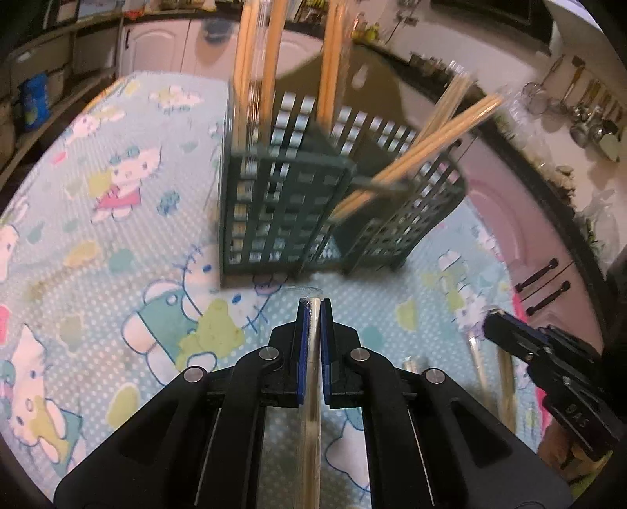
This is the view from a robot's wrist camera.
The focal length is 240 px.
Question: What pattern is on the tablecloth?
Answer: It has cartoon cats and hearts on a pale blue dotted background.

Question: Estimate the distance that separates the point at 328,225 and the green holder at 286,211. [cm] Number only.
Answer: 3.5

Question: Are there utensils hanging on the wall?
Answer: Yes, several utensils hang on the wall at the upper right.

Question: how far the point at 296,163 from the point at 126,174
[cm] Number only.
Answer: 21.0

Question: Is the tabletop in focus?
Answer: Yes, it's fairly sharp.

Question: Is distance camera to the green holder at 286,211 smaller than 30 cm?
Answer: yes

